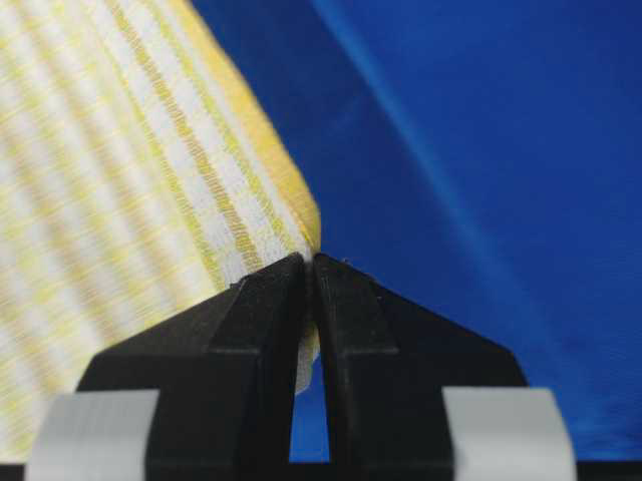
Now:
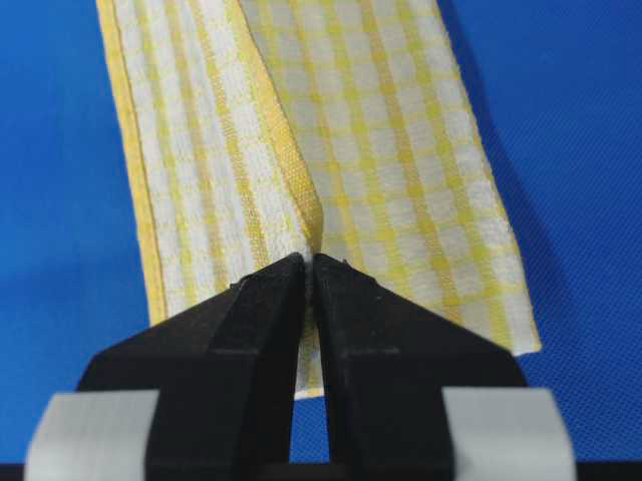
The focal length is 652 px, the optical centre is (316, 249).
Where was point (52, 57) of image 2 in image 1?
out of view
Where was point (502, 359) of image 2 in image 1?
on the gripper
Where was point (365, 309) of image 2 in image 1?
on the gripper
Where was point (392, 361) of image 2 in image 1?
on the gripper
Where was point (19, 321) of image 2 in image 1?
out of view
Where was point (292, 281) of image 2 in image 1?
on the gripper
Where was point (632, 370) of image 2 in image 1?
out of view
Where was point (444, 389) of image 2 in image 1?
on the gripper
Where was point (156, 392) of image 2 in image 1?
on the gripper
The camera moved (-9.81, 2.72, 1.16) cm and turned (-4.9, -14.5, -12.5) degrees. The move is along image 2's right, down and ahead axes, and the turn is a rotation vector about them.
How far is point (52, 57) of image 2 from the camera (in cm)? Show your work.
Same point in image 1: out of view, so can't triangulate
Estimated depth ~ 28.2 cm
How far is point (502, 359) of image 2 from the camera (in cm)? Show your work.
Same point in image 1: it moves with the camera, so can't triangulate
Estimated depth ~ 8.6 cm
